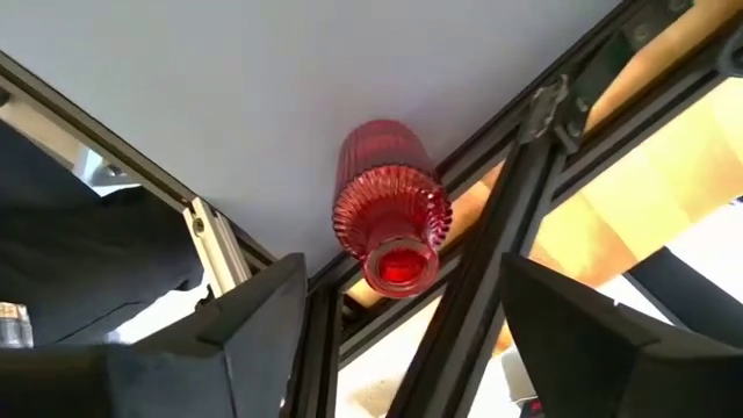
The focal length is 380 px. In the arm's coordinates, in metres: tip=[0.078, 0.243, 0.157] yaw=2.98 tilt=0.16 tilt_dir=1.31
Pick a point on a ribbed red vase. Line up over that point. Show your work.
Ribbed red vase: at (389, 215)
Going straight down, the gripper lands at: (395, 157)
Offset right in the picture ≈ -0.003 m
Offset up in the picture ≈ -0.018 m
Picture right, in the arm's axes = (cos(yaw), sin(yaw)) = (cos(2.98), sin(2.98)) = (-0.987, 0.161)
Picture up, in the arm's axes = (-sin(yaw), cos(yaw)) = (-0.161, -0.987)
Move = offset right · picture right + offset up · picture up = -0.003 · (-0.987, 0.161) + (-0.018) · (-0.161, -0.987) = (0.006, 0.017) m
Target = tip + move = (0.078, 0.243) + (0.006, 0.017) = (0.084, 0.260) m
Distance to move = √(0.006² + 0.017²) = 0.018 m
Lined up before the move (within 0.02 m)? 0.018 < 0.02, so yes
